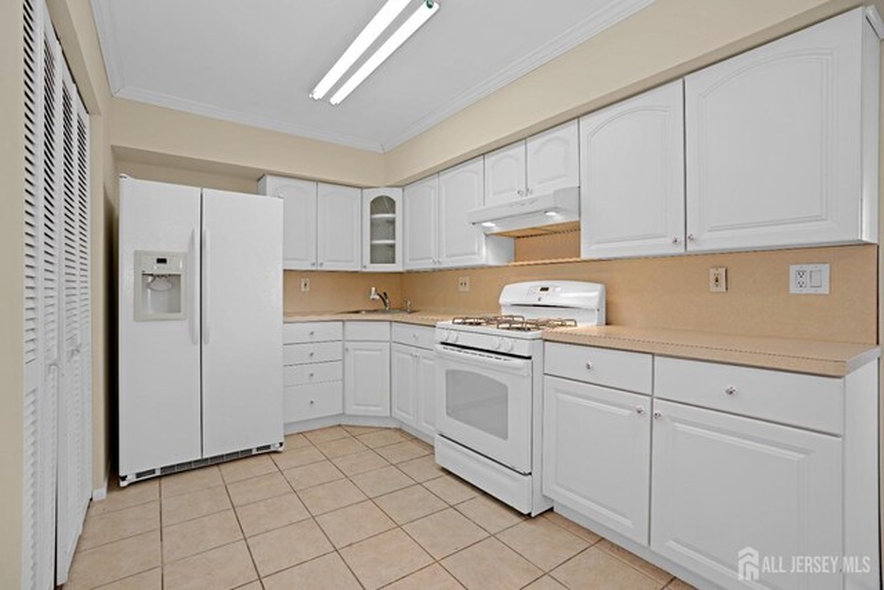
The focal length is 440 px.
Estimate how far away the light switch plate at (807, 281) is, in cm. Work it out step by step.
Edges: (788, 278), (830, 278)
True span ≈ 17.1 cm
Apparent span = 830 − 788 = 42 px
Depth = focal length × true span ÷ apparent span = 440 × 17.1 ÷ 42 = 179.1 cm
